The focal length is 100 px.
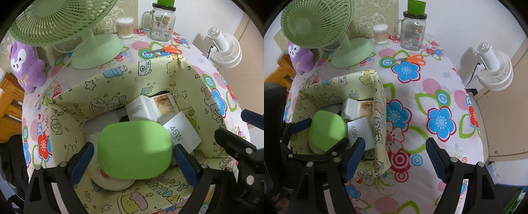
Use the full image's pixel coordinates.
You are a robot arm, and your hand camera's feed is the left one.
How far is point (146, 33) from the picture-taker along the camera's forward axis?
0.29m

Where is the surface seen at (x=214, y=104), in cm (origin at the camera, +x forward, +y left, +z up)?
(9.0, -9.7, 1.3)

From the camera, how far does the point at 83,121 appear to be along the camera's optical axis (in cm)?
16.3

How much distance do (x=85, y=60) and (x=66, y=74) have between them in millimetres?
73

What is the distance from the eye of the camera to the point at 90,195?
91mm

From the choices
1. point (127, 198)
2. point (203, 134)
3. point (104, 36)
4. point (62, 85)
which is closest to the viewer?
point (127, 198)

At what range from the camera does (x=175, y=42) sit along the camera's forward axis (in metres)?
0.27

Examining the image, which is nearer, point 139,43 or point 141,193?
point 141,193

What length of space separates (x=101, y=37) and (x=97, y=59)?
0.380 feet

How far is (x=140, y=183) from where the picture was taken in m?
0.12

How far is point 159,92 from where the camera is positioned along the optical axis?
0.17 meters

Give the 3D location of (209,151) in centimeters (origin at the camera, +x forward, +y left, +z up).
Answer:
(10.6, -10.8, -5.2)

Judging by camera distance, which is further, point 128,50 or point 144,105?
point 128,50

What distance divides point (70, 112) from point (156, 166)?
0.440 feet

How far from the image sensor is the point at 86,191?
0.295ft

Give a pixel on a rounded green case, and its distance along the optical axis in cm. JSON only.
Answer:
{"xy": [134, 150], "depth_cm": 10.3}

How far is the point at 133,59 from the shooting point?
23.8cm

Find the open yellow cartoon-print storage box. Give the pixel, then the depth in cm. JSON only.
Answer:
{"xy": [115, 86], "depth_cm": 12.0}

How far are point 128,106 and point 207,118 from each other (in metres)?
0.12
